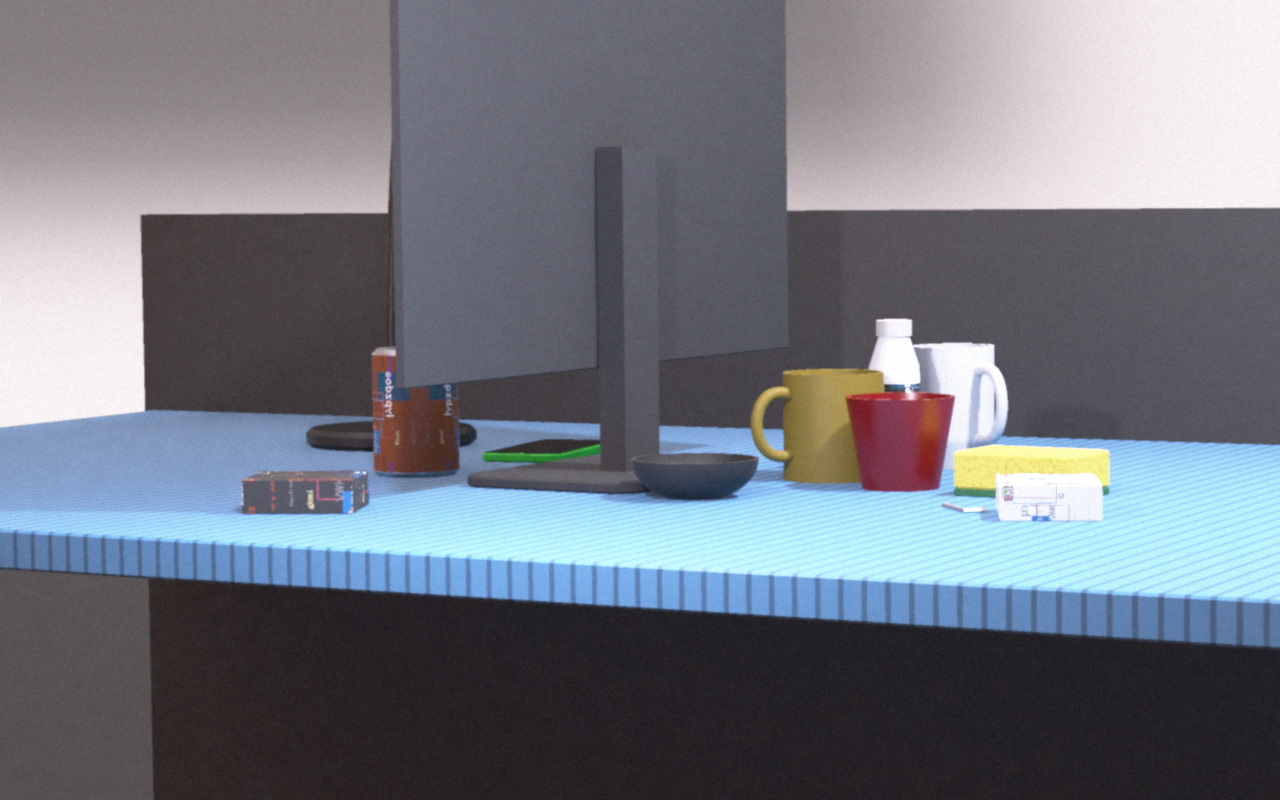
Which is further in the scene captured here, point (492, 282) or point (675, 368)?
point (675, 368)

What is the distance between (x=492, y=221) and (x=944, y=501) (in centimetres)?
41.9

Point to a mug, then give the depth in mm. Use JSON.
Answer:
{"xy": [816, 423], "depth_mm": 2643}

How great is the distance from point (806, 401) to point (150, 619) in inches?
47.95

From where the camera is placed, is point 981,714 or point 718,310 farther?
point 981,714

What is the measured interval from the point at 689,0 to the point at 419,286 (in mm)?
476

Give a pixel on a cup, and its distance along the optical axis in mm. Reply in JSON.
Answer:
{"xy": [900, 439], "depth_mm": 2554}

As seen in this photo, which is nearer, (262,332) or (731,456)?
(731,456)

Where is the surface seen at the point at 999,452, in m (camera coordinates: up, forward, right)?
(-0.041, 2.513, 0.283)

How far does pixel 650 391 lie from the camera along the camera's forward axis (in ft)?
8.827

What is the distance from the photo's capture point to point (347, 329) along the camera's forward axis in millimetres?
3460

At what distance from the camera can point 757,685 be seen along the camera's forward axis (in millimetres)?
3245

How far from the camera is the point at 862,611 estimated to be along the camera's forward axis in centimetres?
202.6

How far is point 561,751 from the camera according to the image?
3.364m

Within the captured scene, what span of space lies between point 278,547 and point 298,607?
4.216 ft

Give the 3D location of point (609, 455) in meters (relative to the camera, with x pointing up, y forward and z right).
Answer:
(-0.046, 2.667, -0.025)

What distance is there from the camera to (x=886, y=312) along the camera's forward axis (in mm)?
3148

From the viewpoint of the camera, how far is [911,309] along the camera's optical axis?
123.42 inches

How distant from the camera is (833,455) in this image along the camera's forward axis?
8.665 feet
